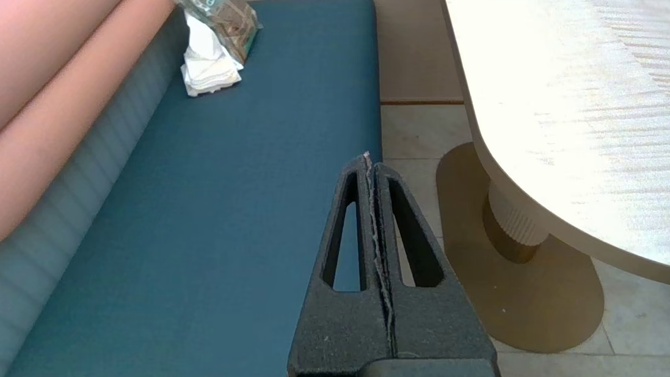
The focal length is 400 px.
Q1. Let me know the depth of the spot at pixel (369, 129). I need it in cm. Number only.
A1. 85.9

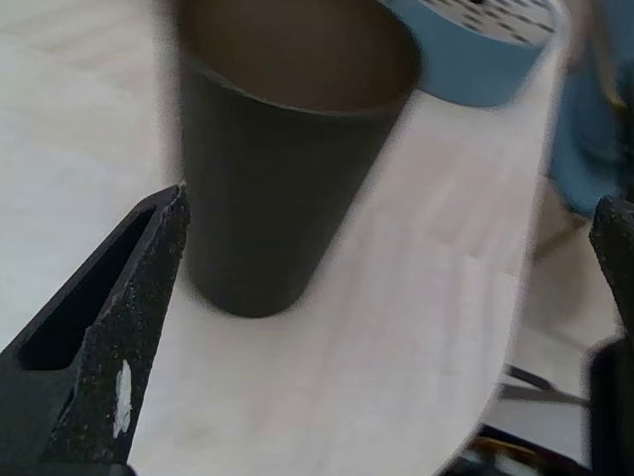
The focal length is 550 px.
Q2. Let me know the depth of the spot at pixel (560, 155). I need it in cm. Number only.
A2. 101.0

